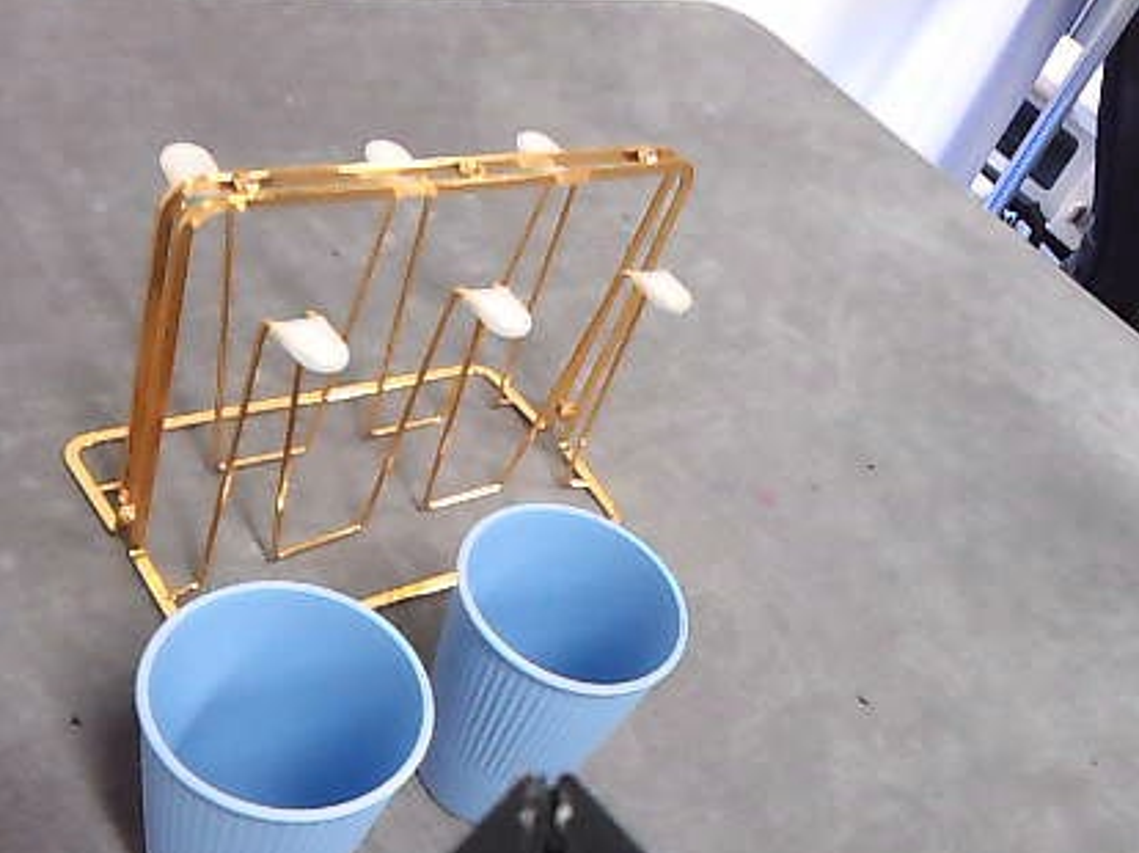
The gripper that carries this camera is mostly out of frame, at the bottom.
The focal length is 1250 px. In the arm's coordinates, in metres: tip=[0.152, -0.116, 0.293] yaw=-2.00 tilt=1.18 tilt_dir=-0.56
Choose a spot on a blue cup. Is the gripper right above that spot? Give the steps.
Blue cup: at (284, 703)
Spot straight below the gripper: below the image
Offset right in the image ≈ -0.021 m
Offset up in the image ≈ 0.186 m
Image right, in the arm's axes = (cos(yaw), sin(yaw)) = (cos(-2.00), sin(-2.00)) = (-0.416, -0.909)
Image up, in the arm's axes = (-sin(yaw), cos(yaw)) = (0.909, -0.416)
Move = offset right × image right + offset up × image up = -0.021 × (-0.416, -0.909) + 0.186 × (0.909, -0.416) = (0.178, -0.058) m
New position = tip + move = (0.152, -0.116) + (0.178, -0.058) = (0.330, -0.174) m
Length of the move = √(0.178² + (-0.058)²) = 0.187 m
Lined up (within 0.02 m)? 0.187 ≥ 0.02, so no
